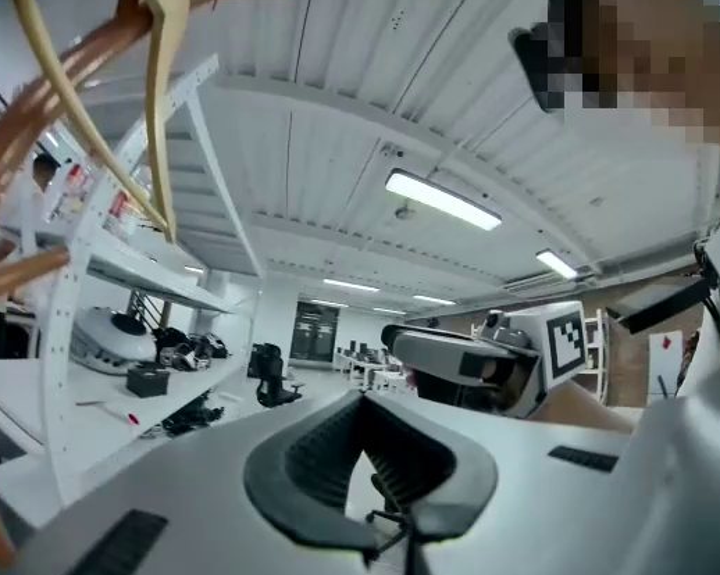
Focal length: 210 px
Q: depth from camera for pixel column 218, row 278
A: 78.7 inches
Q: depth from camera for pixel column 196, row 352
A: 40.4 inches
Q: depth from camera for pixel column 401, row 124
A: 50.1 inches
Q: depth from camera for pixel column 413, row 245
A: 130.8 inches
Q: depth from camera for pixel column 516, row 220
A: 86.1 inches
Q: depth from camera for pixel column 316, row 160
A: 71.3 inches
